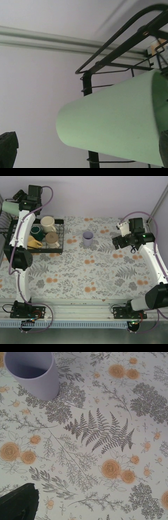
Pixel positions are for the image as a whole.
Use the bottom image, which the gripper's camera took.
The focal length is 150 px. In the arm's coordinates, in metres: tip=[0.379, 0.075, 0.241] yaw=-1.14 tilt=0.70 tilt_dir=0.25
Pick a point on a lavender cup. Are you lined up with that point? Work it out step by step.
Lavender cup: pixel (33, 373)
Spot straight below the gripper: (95, 479)
Offset right in the image ≈ -0.135 m
Offset up in the image ≈ 0.215 m
Image right, in the arm's axes = (cos(yaw), sin(yaw)) = (cos(-1.14), sin(-1.14)) = (0.418, -0.909)
Image up, in the arm's axes = (-sin(yaw), cos(yaw)) = (0.909, 0.418)
Move = offset right * image right + offset up * image up = -0.135 * (0.418, -0.909) + 0.215 * (0.909, 0.418) = (0.139, 0.213) m
New position = tip + move = (0.379, 0.075) + (0.139, 0.213) = (0.518, 0.288) m
Length of the move = sqrt(0.139^2 + 0.213^2) = 0.254 m
Lined up (within 0.02 m)? 0.254 >= 0.02, so no
